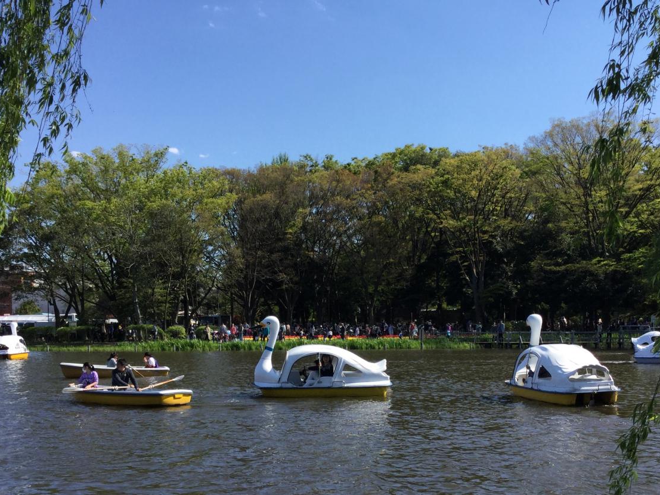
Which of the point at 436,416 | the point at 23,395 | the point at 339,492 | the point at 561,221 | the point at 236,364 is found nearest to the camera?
the point at 339,492

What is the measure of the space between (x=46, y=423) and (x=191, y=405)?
4.60 m

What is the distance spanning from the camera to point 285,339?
53737mm

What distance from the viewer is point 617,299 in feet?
171

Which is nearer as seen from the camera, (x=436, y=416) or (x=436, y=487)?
(x=436, y=487)

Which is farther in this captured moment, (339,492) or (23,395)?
(23,395)

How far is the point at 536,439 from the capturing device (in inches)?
683

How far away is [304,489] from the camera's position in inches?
522

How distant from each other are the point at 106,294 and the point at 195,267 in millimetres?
8698

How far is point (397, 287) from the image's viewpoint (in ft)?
224

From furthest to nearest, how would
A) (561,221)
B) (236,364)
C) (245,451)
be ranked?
(561,221), (236,364), (245,451)

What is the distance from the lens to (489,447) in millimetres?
16499

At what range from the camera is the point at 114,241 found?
5677 centimetres

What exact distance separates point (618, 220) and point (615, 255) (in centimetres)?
5029

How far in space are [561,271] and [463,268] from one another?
951 centimetres

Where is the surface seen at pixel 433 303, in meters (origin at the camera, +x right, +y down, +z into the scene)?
(10.04, 5.39, 70.68)

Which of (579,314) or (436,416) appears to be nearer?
(436,416)

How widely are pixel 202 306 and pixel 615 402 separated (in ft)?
189

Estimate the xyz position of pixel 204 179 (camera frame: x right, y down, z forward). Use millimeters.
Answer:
(-10513, -5689, 61946)

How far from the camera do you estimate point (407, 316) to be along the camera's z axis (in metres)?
76.7

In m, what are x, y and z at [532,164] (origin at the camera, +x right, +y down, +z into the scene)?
(17.04, -6.96, 61.36)

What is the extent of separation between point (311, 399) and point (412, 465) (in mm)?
10336

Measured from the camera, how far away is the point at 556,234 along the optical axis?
58106 mm
